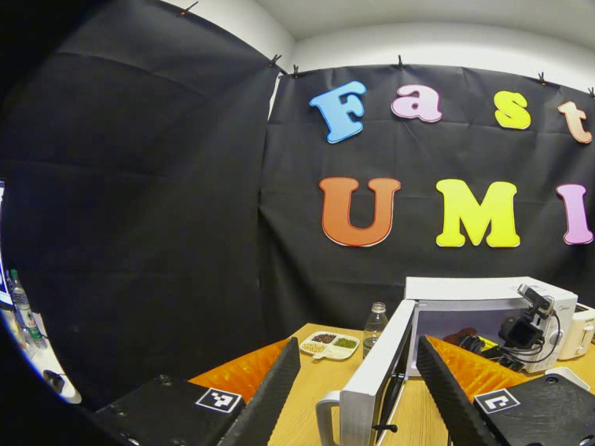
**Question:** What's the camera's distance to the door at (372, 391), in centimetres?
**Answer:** 15.1

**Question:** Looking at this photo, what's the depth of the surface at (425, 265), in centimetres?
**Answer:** 79.8

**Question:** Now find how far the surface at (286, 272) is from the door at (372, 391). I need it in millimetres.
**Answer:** 849

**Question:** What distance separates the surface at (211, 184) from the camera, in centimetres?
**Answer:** 85.7

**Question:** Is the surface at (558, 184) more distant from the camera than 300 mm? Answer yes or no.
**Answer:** Yes.

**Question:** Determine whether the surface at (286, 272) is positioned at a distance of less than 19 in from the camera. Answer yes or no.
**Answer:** No.

